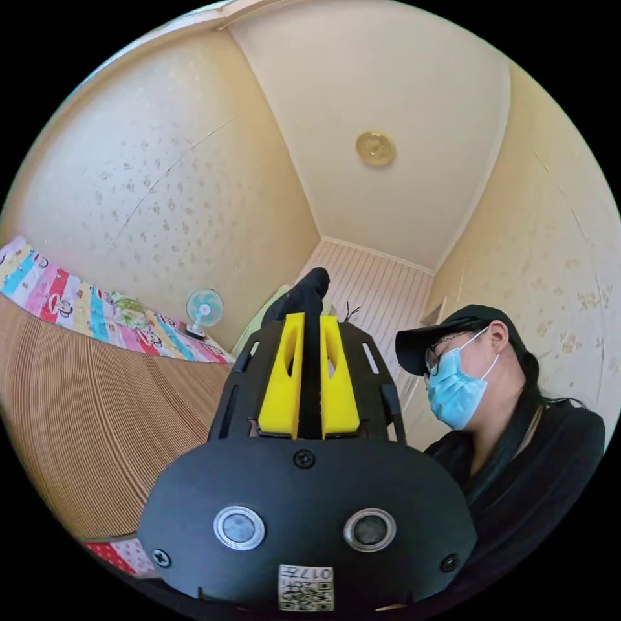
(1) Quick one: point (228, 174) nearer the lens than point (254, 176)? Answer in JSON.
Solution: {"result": true}
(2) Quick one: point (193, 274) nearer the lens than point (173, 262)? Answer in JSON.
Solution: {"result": false}
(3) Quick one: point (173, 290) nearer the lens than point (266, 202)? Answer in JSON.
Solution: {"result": true}
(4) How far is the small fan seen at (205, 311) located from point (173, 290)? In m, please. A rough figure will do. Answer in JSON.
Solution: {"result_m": 0.5}
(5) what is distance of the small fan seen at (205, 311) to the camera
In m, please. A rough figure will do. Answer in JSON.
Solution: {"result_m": 2.0}
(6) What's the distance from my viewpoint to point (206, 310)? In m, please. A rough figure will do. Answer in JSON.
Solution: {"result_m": 2.0}
